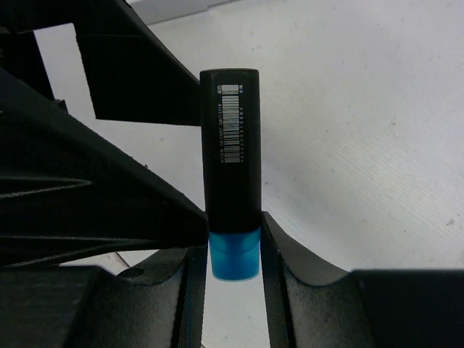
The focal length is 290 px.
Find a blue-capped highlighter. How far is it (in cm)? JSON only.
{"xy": [230, 132], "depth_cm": 11.8}
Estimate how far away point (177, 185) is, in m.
0.330
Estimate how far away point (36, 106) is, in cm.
6.4
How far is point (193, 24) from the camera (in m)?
0.327
